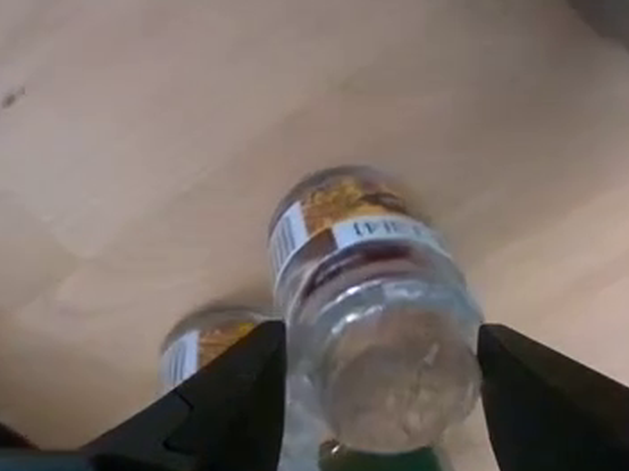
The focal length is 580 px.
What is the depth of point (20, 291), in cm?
14.6
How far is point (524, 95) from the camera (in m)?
0.14
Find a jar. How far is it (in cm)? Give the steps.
Location: (379, 313)
Edges: (289, 324), (466, 292)
Size in pixels = sqrt((466 - 289)**2 + (324 - 292)**2) = 180 px
Actual size ~ 3.3 cm
Distance from the camera = focal length * actual size / size in pixels = 580 * 3.3 / 180 = 10.6 cm
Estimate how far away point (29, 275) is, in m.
0.14
